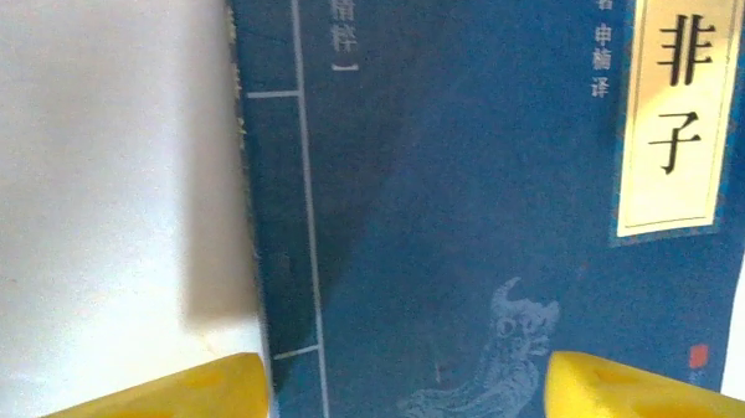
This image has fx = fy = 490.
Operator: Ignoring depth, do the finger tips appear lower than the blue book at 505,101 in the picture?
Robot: Yes.
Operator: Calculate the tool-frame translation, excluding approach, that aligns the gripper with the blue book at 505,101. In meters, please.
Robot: Right by 0.021 m, up by 0.046 m.
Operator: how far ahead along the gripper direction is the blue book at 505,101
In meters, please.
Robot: About 0.031 m.
